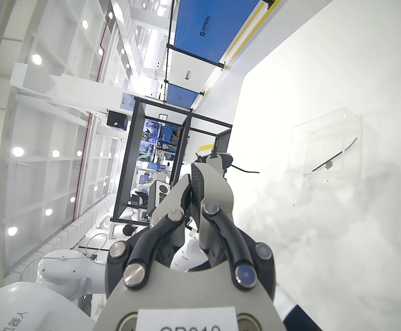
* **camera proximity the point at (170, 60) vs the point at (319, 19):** The point at (319, 19)
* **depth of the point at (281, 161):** 0.4 m
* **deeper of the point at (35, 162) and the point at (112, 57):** The point at (112, 57)
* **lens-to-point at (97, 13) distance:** 3.0 m
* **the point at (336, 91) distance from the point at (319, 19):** 0.2 m
